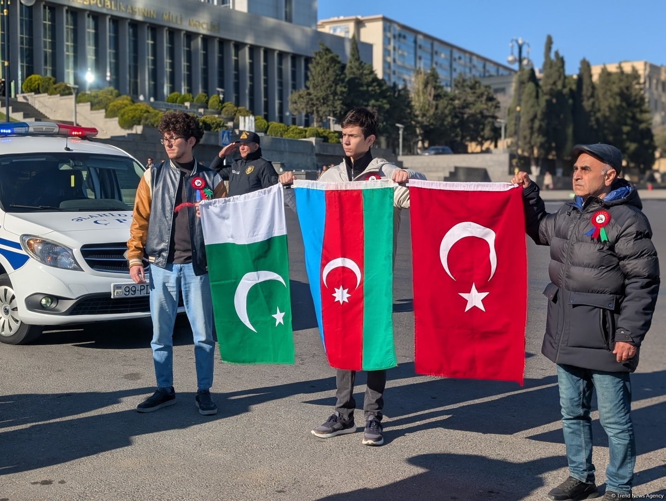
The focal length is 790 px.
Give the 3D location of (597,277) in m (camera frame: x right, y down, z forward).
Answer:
(1.26, 0.13, 3.77)

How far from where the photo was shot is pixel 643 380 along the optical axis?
6566mm

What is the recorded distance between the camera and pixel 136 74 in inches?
2466

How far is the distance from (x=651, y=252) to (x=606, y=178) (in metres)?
0.42

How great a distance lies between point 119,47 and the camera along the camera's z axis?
60.9m

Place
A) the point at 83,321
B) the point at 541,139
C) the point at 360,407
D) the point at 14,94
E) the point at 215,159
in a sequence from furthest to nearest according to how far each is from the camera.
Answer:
the point at 541,139
the point at 14,94
the point at 215,159
the point at 83,321
the point at 360,407

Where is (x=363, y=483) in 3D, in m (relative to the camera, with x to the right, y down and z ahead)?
(0.16, 1.23, 4.18)

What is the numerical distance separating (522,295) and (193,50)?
2594 inches

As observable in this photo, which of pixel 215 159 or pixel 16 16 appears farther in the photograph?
pixel 16 16

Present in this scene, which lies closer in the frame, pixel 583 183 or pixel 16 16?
pixel 583 183

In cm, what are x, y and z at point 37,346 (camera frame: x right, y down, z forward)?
(-273, 89, 733)

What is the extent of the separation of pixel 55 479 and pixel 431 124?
245ft

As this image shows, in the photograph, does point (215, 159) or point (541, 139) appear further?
point (541, 139)

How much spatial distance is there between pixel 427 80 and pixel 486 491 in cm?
7791

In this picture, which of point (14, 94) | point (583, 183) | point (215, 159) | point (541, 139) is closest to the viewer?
point (583, 183)

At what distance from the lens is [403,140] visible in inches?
2977

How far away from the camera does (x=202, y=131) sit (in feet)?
19.4

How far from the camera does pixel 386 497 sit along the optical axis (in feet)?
13.1

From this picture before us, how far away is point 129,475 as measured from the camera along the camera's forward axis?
4.25 meters

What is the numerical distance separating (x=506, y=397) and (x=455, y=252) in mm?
1737

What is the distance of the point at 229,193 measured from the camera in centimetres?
976

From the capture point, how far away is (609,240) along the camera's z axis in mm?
3725

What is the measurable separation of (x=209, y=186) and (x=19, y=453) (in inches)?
83.1
